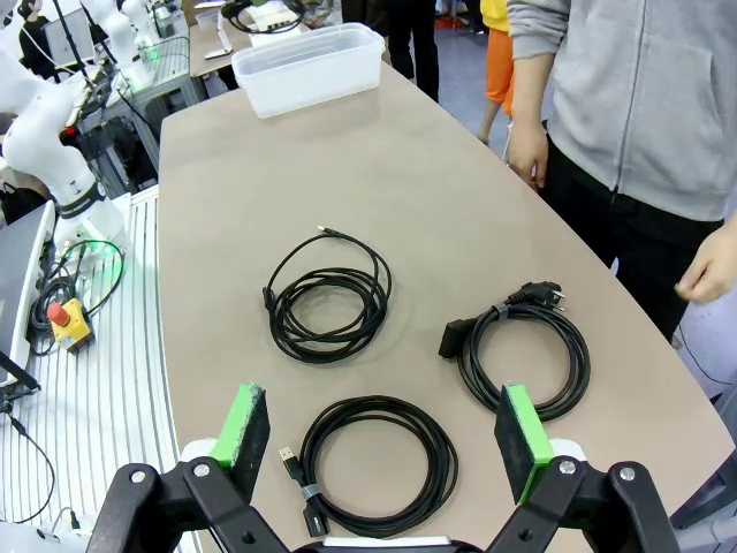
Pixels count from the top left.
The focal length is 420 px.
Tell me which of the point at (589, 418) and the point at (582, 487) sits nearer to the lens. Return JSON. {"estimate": "point at (582, 487)"}
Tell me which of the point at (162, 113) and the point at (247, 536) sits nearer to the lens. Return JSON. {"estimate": "point at (247, 536)"}
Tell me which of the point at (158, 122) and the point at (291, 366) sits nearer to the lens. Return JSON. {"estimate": "point at (291, 366)"}
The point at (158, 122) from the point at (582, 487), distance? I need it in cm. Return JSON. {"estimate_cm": 259.2}
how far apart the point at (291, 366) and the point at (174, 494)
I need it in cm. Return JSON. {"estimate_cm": 39.4}
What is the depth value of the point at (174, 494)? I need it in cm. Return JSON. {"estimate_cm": 9.0}
